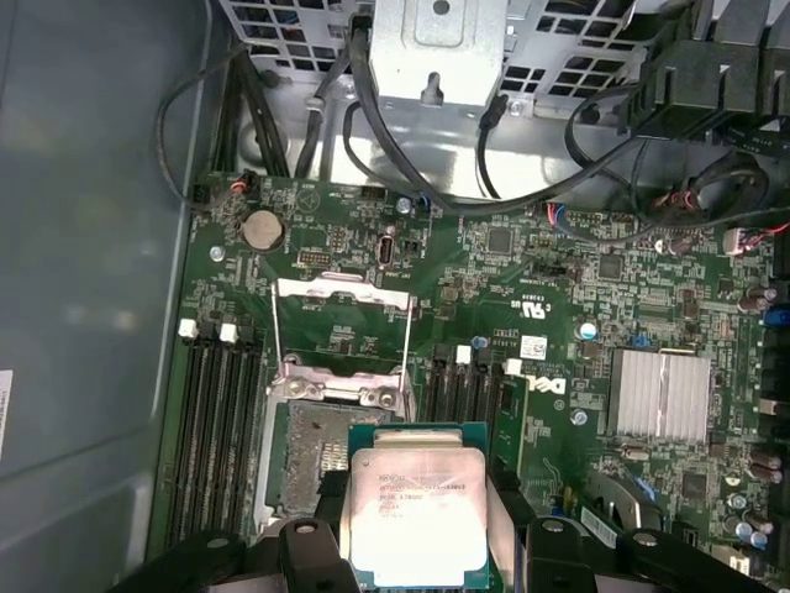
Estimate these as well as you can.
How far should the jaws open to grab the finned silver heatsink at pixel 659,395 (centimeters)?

Just about 4.7 cm.

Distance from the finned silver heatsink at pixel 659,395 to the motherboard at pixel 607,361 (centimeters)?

Roughly 2.8 cm.

